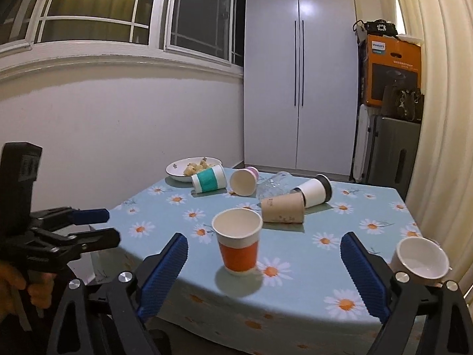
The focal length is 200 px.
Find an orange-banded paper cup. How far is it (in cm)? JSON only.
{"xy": [238, 226], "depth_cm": 30.3}
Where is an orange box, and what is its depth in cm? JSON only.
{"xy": [391, 61], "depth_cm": 102.5}
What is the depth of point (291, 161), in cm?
184.7
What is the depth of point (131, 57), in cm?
61.5
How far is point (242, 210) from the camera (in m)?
0.318
